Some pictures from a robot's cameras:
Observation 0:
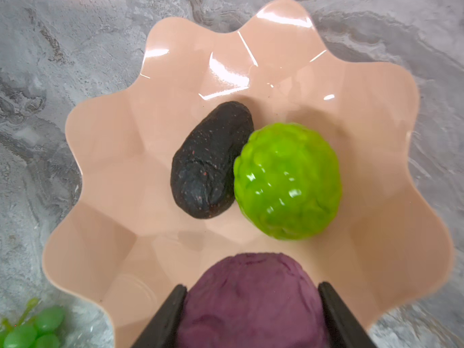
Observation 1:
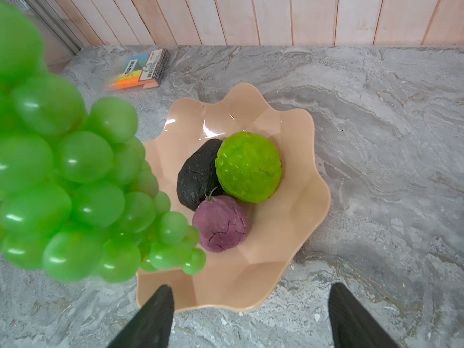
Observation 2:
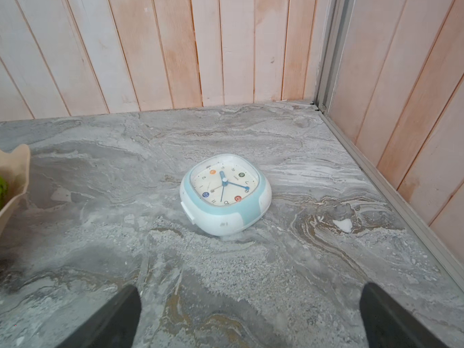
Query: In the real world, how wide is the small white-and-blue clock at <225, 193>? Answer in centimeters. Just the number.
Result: 9.6
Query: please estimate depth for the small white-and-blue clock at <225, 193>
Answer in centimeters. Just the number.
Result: 25.4
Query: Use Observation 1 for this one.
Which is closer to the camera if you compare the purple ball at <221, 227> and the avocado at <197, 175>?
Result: purple ball
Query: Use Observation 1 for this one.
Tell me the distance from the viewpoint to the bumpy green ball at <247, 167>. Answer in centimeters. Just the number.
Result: 23.3
